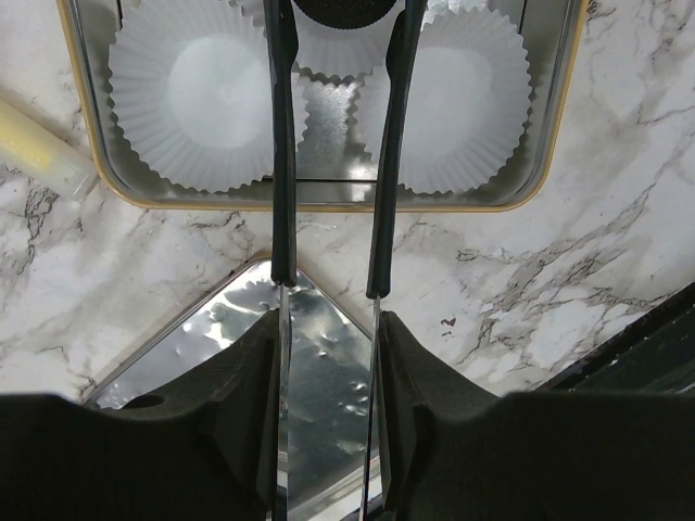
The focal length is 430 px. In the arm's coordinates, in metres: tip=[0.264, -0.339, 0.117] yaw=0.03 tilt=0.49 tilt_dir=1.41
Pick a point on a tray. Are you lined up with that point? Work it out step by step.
Tray: at (337, 174)
Where the gripper would land: (321, 232)
Offset right in the picture ≈ 0.009 m
Offset up in the picture ≈ 0.034 m
Picture right, in the arm's axes = (cos(yaw), sin(yaw)) = (cos(0.03), sin(0.03)) = (1.000, 0.030)
Picture up, in the arm's axes = (-sin(yaw), cos(yaw)) = (-0.030, 1.000)
Move = offset right · picture right + offset up · picture up = 0.009 · (1.000, 0.030) + 0.034 · (-0.030, 1.000) = (0.008, 0.034) m
Target = tip + move = (0.264, -0.339) + (0.008, 0.034) = (0.272, -0.305) m
Distance to move = √(0.008² + 0.034²) = 0.035 m
Lined up (within 0.02 m)? 0.035 ≥ 0.02, so no
